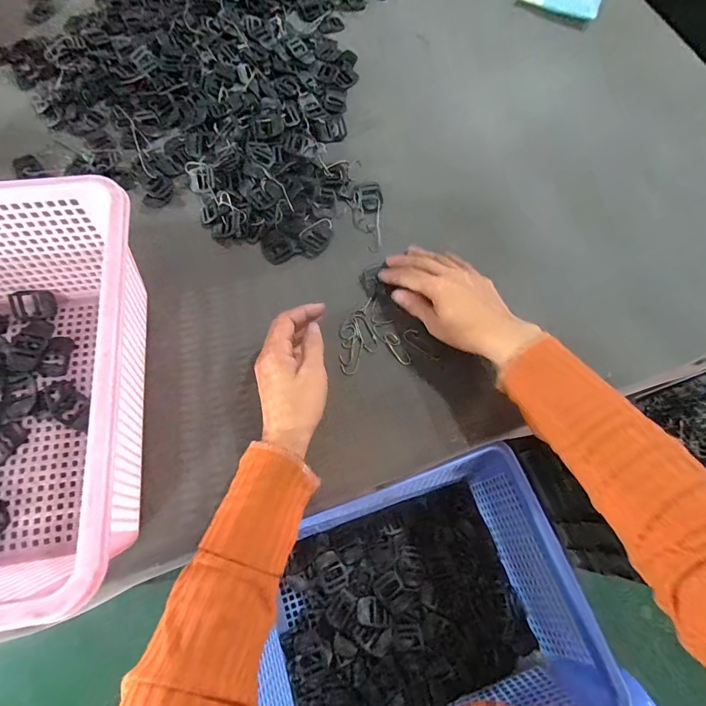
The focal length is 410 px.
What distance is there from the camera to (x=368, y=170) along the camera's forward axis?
20.10 inches

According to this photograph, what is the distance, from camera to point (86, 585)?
0.728ft

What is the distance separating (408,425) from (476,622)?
22.9 cm

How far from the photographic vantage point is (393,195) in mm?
499

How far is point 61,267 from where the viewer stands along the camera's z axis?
0.39 metres

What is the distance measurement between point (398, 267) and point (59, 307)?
35.3 cm

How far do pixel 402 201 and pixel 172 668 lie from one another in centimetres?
48.3

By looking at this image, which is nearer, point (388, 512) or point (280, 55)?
point (388, 512)

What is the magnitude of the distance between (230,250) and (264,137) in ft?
0.50

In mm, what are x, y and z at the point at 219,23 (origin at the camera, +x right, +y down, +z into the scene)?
(-181, -447, 552)

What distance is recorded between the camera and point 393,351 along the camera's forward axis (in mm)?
416

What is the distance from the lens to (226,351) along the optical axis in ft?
1.35

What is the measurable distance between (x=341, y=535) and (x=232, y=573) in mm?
199

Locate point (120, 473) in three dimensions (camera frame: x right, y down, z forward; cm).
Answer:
(-19.6, 10.2, 34.4)

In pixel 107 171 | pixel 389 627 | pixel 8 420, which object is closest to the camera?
pixel 8 420

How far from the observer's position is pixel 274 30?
1.874ft

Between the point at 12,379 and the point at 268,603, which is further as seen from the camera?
the point at 12,379

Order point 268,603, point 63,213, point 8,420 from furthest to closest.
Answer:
point 8,420
point 63,213
point 268,603

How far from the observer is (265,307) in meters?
0.43

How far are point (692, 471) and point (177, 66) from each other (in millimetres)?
694

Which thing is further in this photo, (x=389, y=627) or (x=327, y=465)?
(x=389, y=627)

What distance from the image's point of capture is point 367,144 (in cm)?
52.5

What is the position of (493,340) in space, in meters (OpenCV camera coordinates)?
(0.127, -0.011, 0.365)
